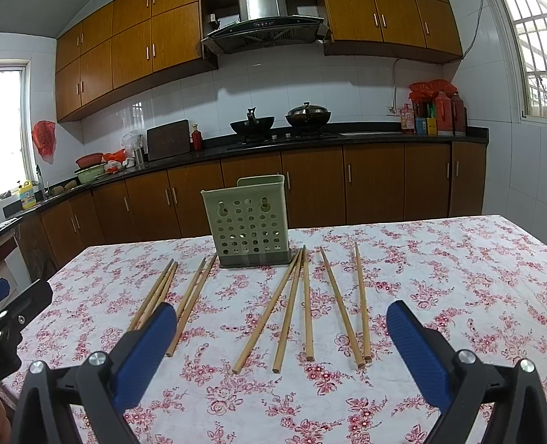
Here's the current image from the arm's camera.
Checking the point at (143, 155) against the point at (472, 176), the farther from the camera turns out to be the point at (143, 155).
